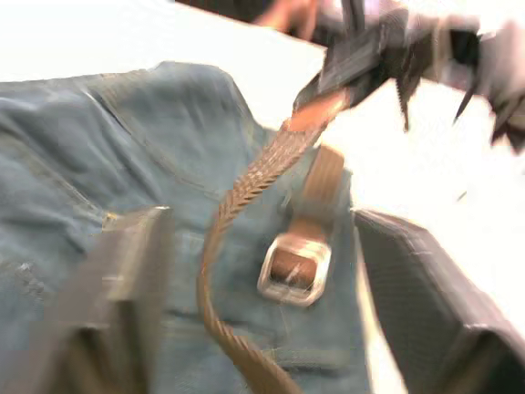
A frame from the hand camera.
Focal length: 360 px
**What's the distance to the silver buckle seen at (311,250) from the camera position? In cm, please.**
26.0 centimeters

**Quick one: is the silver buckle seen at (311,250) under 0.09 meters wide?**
yes

